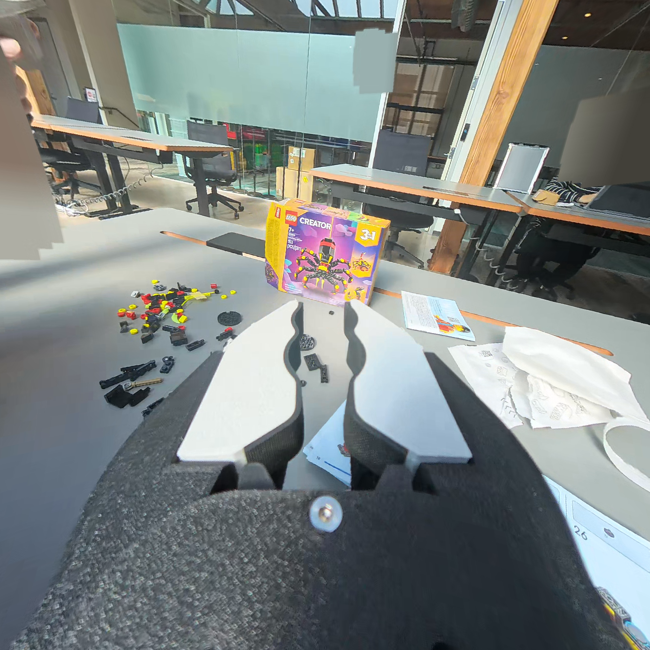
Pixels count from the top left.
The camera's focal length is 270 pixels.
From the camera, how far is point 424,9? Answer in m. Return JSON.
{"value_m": 2.82}
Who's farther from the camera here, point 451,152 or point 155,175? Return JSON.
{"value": "point 155,175"}
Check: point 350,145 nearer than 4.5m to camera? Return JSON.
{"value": true}
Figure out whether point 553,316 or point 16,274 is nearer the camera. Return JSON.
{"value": "point 16,274"}
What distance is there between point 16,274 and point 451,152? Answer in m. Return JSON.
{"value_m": 3.92}
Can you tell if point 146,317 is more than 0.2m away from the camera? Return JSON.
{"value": true}
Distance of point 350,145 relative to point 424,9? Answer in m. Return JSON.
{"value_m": 1.36}
